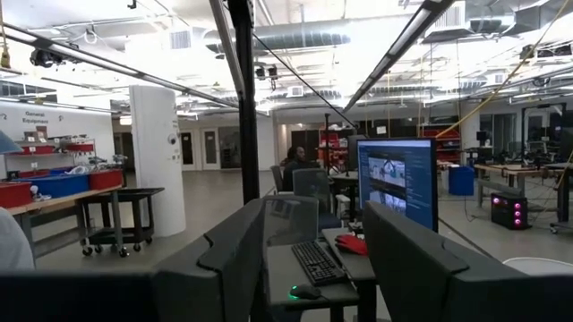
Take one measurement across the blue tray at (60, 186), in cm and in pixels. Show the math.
Actual size ≈ 23.9 cm
Opposite edges: (51, 175), (53, 197)
Size in the image = √((53 − 51)² + (197 − 175)²) = 22 px
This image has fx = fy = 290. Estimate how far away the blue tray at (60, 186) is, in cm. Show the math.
Distance = focal length × actual size ÷ size in the image = 290 × 23.9 ÷ 22 = 315.0 cm
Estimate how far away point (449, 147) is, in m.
6.149
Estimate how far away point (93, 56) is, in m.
2.973
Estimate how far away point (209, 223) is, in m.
5.000
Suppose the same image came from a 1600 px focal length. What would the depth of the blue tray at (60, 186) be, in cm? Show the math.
Distance = focal length × actual size ÷ size in the image = 1600 × 23.9 ÷ 22 = 1738.2 cm
